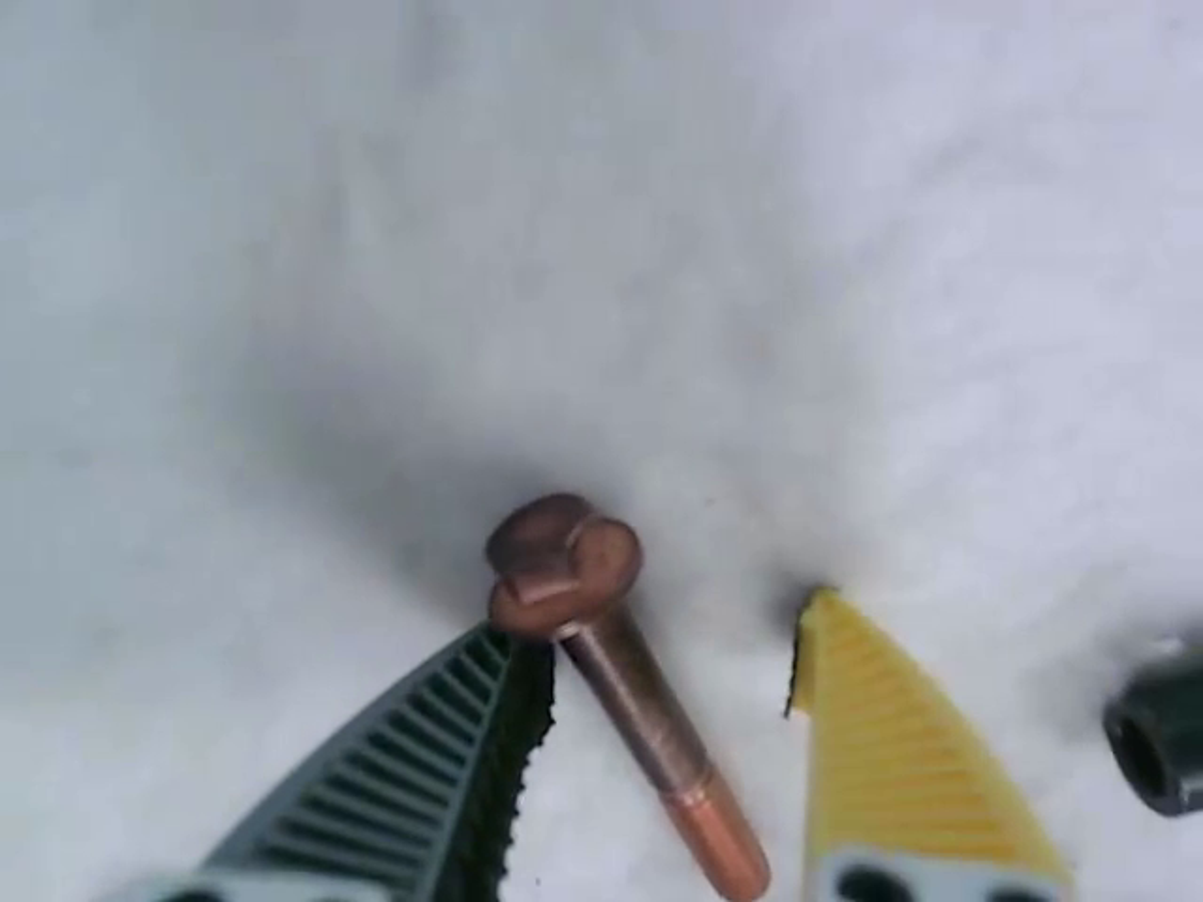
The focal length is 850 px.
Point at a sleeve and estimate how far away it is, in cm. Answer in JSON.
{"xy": [1164, 743], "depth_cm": 12.7}
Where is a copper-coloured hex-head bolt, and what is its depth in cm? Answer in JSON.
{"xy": [630, 701], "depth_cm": 11.5}
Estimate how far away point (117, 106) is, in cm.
9.5
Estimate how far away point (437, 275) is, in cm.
10.5
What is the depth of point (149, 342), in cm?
10.5
